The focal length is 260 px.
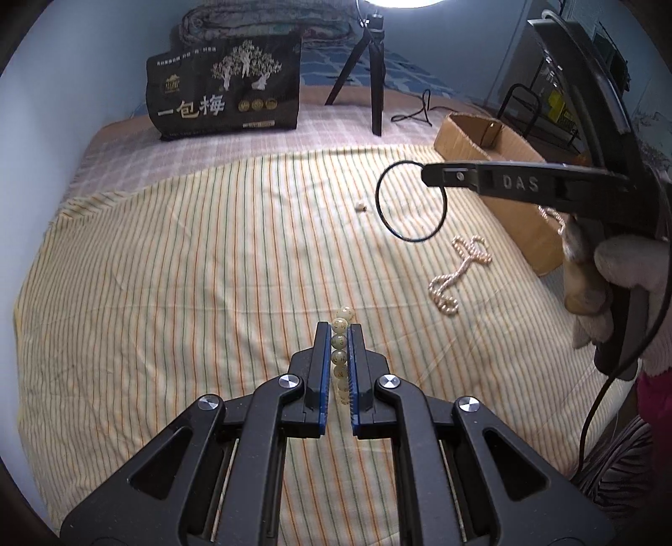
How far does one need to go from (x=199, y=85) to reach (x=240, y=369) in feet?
1.190

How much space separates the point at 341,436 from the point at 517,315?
20.7 cm

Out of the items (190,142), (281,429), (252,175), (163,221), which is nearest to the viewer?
(281,429)

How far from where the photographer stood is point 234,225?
0.234 metres

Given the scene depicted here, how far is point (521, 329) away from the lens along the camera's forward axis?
0.209 m

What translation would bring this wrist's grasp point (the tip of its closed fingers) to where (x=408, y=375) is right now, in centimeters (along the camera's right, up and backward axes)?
(5.5, -5.0, -4.9)

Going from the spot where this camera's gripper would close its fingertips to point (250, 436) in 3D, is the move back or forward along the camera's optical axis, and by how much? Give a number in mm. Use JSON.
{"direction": "back", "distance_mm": 82}

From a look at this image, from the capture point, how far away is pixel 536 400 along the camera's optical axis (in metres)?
0.170

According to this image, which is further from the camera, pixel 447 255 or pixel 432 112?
pixel 432 112

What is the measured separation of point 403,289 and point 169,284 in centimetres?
20.6

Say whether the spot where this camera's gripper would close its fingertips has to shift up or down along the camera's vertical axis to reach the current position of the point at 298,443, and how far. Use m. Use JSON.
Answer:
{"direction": "down", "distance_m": 0.088}

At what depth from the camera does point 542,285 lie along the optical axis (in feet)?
0.796

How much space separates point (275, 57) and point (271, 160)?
0.156m

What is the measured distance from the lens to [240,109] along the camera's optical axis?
298 millimetres

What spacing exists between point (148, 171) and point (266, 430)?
0.360m

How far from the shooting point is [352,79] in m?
0.561

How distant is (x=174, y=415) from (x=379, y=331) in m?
0.173

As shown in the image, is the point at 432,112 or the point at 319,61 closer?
the point at 432,112

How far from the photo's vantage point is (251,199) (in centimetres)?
25.3

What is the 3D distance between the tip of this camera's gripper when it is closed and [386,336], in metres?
0.079

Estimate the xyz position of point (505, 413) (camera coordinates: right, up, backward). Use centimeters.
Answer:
(14.8, -13.1, -16.4)

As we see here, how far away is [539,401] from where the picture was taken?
0.169 m

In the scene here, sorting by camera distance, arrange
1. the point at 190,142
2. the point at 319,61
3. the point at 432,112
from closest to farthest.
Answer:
the point at 190,142, the point at 432,112, the point at 319,61

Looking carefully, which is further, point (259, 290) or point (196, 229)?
point (196, 229)

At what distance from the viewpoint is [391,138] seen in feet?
1.186

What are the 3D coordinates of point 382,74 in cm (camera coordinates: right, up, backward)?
(7.1, 29.3, -31.5)

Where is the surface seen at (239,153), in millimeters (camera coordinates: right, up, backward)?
(-126, 145, -297)
